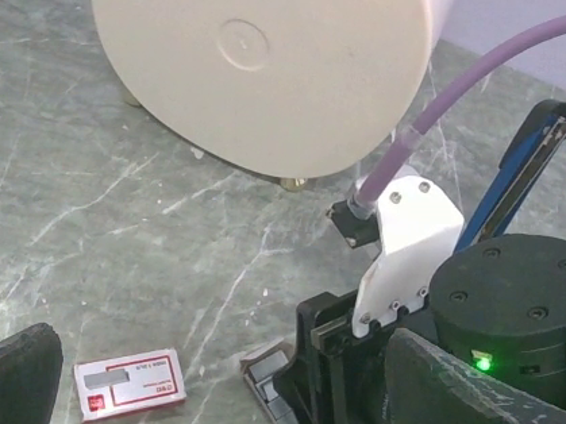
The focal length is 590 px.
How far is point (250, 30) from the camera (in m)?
0.366
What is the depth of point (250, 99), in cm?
41.4
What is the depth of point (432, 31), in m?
0.323
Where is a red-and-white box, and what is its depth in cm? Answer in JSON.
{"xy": [133, 382], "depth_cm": 38.2}
